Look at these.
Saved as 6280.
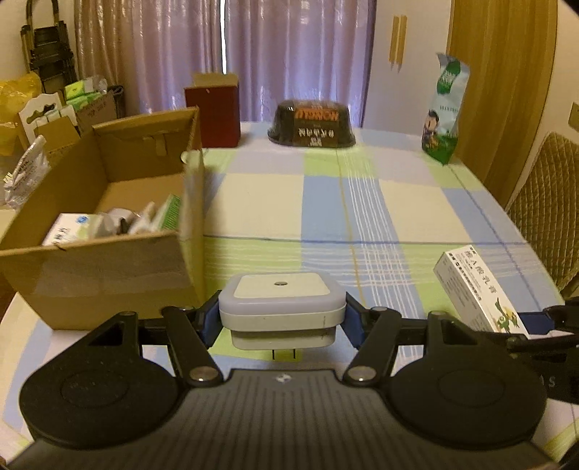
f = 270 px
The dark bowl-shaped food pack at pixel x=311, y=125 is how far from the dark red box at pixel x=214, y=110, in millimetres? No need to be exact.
216 mm.

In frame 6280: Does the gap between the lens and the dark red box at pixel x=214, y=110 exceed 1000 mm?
No.

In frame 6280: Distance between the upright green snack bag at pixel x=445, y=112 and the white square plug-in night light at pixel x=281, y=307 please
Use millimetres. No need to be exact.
635 mm.

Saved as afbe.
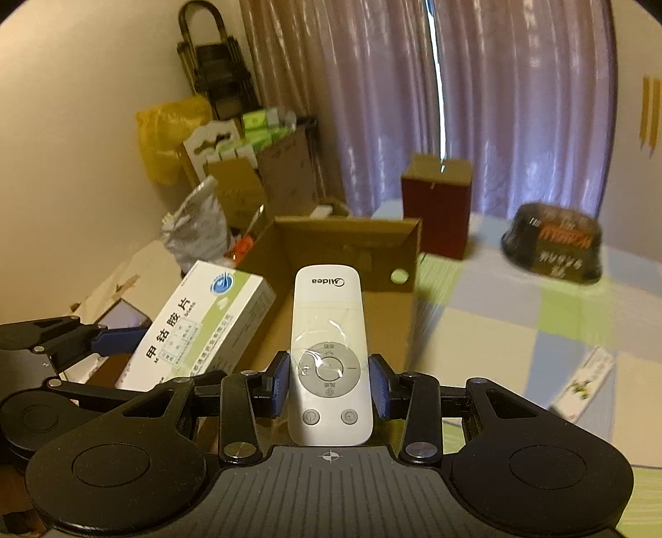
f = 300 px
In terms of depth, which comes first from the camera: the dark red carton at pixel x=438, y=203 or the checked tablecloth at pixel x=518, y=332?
The checked tablecloth.

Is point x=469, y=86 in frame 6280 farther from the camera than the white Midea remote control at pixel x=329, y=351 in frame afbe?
Yes.

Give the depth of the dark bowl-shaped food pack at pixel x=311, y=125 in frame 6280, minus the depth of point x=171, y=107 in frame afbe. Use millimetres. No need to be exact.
-559 mm.

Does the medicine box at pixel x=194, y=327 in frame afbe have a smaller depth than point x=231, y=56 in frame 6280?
Yes.

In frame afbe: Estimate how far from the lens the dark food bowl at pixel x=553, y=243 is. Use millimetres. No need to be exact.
403 mm.

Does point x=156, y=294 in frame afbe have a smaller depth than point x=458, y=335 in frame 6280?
No.

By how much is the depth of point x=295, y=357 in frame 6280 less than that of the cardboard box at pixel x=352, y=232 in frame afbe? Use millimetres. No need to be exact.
175 mm.

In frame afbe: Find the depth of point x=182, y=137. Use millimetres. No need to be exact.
1147 mm.

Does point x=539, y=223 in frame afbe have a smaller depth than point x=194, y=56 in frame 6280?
Yes.

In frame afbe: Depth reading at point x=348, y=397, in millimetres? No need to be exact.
126 mm.

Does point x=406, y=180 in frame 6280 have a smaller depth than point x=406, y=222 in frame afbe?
No.

